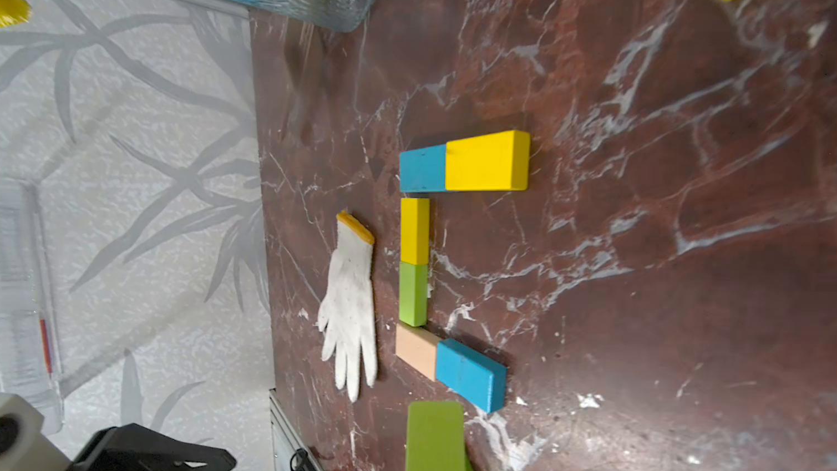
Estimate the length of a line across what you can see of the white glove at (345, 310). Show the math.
Actual size: about 20.9 cm
Endpoints: (343, 212), (348, 393)
Apparent size = sqrt((348 - 343)^2 + (393 - 212)^2) = 181 px
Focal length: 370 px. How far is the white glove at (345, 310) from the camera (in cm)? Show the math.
Depth = focal length * actual size / apparent size = 370 * 20.9 / 181 = 42.7 cm
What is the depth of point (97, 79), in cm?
60.1
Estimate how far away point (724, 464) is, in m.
0.16
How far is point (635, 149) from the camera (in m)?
0.17
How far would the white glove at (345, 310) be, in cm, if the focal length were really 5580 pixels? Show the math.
Depth = focal length * actual size / apparent size = 5580 * 20.9 / 181 = 644.3 cm
